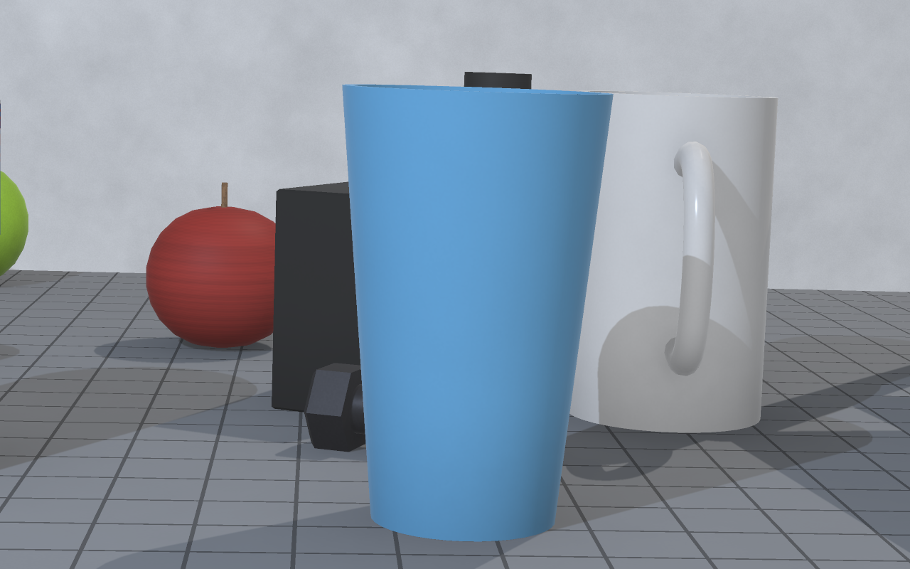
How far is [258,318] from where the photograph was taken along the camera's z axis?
0.743 metres

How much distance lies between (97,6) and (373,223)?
2.517ft

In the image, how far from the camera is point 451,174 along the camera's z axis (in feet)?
1.478

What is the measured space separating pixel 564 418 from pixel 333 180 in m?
0.744

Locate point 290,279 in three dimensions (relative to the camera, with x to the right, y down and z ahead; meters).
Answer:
(-0.056, -0.002, 0.628)

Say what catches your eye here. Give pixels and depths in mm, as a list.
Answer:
- mug (645,264): 614 mm

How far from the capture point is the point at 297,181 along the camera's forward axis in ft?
3.964

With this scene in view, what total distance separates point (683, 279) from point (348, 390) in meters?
0.111

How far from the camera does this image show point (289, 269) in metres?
0.627

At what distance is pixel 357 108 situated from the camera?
46.4cm

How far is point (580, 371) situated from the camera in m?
0.636

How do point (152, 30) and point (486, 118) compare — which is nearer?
point (486, 118)

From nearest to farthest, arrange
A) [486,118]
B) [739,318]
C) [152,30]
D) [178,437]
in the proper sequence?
[486,118]
[178,437]
[739,318]
[152,30]

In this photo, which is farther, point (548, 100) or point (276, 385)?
point (276, 385)

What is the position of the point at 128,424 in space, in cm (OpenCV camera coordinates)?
(-10.7, 4.6, 60.1)

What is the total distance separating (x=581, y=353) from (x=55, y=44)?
65.3 cm

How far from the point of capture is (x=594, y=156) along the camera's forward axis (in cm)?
46.7

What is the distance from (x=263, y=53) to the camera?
119.6 cm
